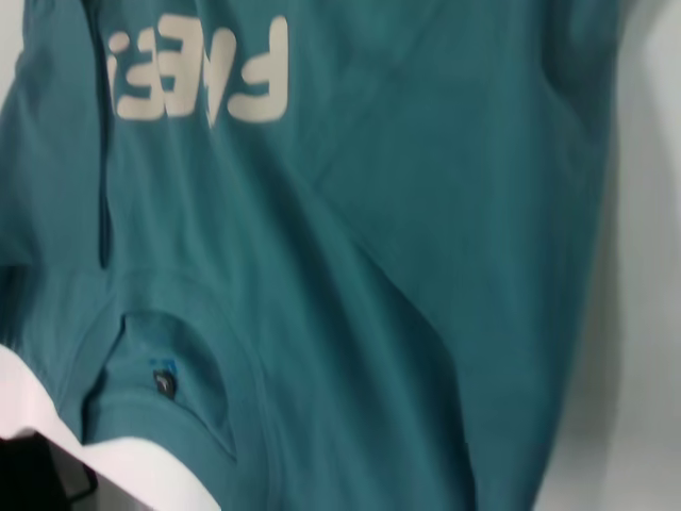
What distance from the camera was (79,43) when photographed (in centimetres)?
41.9

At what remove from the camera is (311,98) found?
0.909 feet

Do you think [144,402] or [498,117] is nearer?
[498,117]

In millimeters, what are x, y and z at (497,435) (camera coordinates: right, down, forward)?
(50, 58, 213)

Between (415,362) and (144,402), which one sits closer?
(415,362)

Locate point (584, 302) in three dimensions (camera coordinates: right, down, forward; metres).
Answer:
(0.073, 0.014, 0.198)

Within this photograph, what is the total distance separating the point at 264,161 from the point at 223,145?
0.029 metres

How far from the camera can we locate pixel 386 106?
9.86 inches

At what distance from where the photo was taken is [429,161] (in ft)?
0.777

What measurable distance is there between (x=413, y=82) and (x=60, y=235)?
0.283 meters

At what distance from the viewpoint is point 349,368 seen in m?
0.255

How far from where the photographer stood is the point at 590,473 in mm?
200

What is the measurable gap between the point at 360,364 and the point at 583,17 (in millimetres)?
143

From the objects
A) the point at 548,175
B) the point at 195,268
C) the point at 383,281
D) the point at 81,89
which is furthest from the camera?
the point at 81,89

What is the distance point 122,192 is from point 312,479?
8.08 inches

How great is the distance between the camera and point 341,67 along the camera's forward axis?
26.7 centimetres

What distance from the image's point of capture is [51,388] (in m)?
0.430

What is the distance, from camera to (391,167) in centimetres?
24.8

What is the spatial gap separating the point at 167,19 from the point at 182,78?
0.121 feet

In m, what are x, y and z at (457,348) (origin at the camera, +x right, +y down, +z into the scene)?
(0.039, 0.032, 0.225)

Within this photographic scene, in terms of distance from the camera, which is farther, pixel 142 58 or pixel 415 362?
pixel 142 58

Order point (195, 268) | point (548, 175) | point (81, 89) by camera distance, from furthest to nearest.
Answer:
point (81, 89), point (195, 268), point (548, 175)

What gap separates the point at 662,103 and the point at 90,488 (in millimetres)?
800
